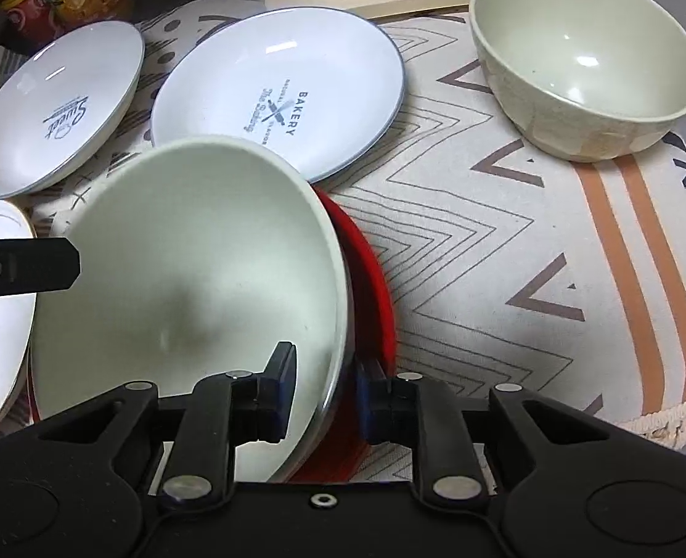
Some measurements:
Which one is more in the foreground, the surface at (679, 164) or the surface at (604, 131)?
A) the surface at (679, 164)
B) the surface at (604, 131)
B
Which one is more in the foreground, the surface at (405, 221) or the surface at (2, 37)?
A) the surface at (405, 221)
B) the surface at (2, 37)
A
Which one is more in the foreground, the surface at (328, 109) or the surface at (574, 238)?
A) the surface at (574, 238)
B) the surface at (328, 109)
A
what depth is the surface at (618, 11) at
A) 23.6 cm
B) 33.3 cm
A
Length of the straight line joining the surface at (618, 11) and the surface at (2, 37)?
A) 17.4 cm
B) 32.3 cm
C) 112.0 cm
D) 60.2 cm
D
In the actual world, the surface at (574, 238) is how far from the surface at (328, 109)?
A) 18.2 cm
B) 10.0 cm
A
